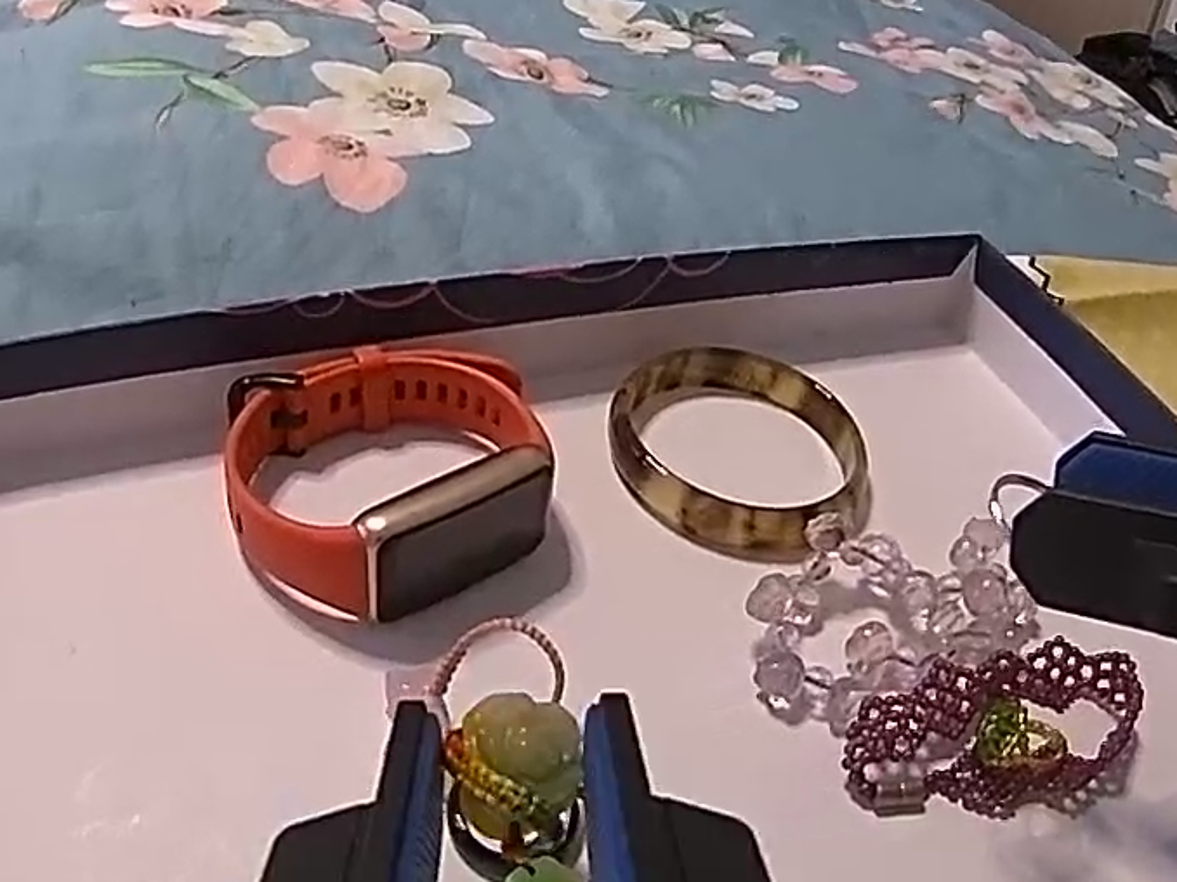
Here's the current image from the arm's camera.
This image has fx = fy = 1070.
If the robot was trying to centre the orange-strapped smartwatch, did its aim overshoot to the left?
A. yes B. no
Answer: B
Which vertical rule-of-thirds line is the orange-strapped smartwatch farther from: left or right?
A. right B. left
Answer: A
